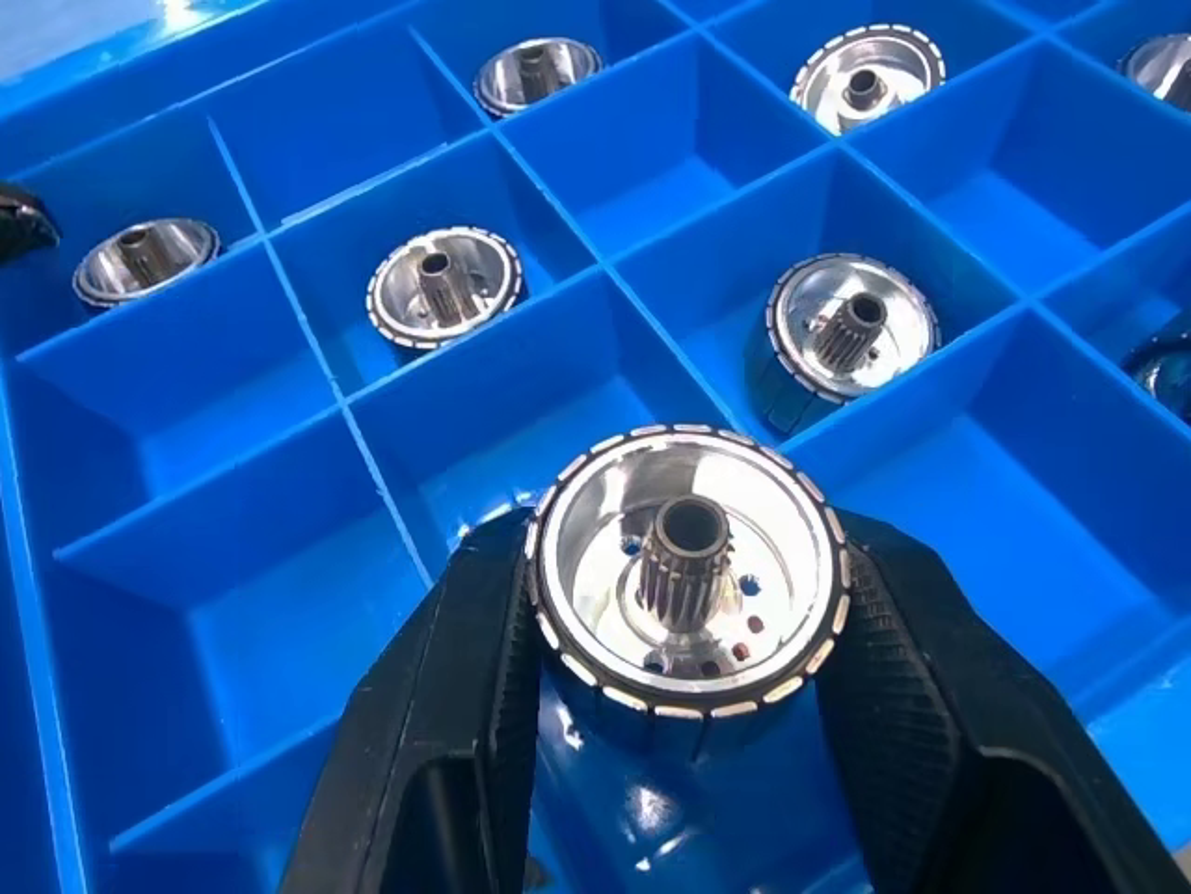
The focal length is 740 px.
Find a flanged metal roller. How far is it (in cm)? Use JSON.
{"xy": [689, 576], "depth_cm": 7.7}
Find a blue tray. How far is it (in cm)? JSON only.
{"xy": [242, 488], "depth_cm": 12.9}
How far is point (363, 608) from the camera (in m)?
0.143
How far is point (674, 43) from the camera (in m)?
0.167
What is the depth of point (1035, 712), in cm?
6.0
